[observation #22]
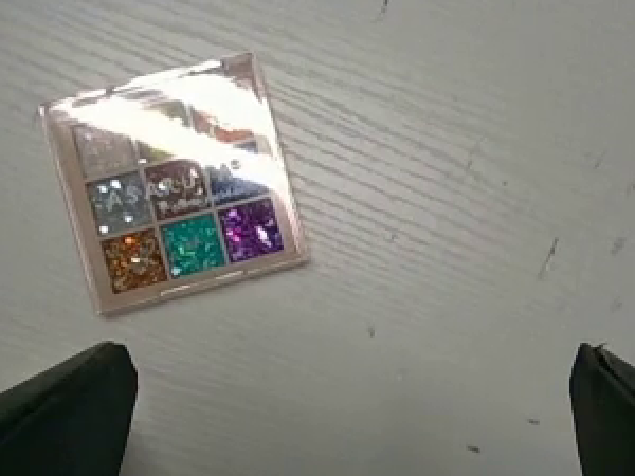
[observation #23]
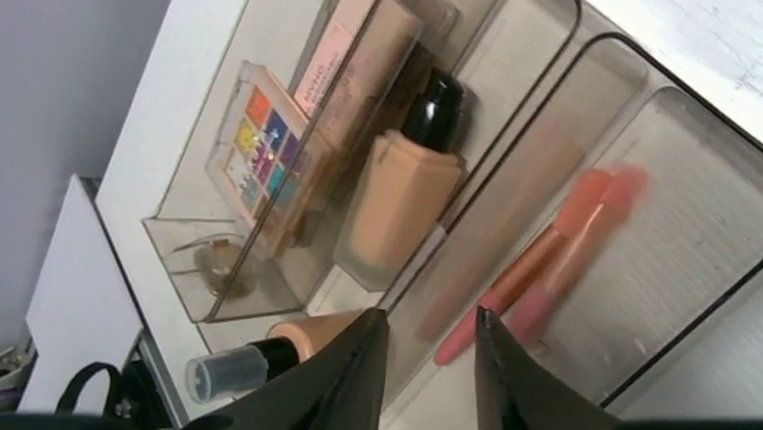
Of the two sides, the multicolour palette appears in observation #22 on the left.
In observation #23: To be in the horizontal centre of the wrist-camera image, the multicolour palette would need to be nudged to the right.
